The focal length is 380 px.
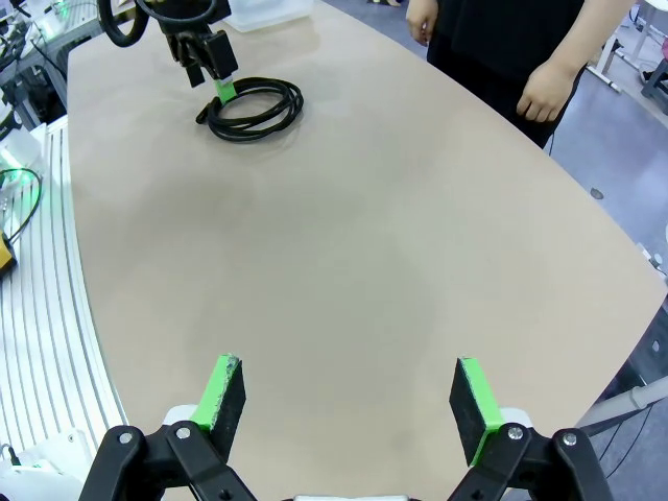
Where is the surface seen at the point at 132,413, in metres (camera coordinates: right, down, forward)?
(-0.189, 0.145, 0.295)

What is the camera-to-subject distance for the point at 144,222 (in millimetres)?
407

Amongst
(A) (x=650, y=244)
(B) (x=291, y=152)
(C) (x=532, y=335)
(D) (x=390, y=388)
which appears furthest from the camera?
(A) (x=650, y=244)

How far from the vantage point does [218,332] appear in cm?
33.9

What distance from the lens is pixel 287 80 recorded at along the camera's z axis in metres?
0.55

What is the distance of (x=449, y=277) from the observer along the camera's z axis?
36.7 centimetres

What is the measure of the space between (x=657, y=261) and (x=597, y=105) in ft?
4.70

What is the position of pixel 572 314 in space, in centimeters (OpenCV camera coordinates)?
(25.1, 5.9, 34.1)

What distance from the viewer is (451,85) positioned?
21.25 inches

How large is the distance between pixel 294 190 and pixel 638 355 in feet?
3.25

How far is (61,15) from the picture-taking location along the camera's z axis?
142.5 cm

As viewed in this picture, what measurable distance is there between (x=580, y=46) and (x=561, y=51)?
0.04m

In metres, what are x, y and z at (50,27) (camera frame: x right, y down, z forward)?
(-1.361, -1.106, 1.164)

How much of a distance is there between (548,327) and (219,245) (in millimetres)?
353

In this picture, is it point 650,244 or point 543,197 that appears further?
point 650,244

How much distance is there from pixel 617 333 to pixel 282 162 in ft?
1.45

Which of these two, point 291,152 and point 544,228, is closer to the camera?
point 544,228

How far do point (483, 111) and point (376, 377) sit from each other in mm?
420

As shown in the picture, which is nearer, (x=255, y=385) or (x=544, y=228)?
(x=255, y=385)

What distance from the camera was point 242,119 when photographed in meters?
0.46

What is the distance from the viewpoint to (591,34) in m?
0.48

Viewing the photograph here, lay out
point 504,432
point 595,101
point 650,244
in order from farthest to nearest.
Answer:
1. point 595,101
2. point 650,244
3. point 504,432

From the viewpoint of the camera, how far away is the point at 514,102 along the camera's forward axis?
70.6 centimetres
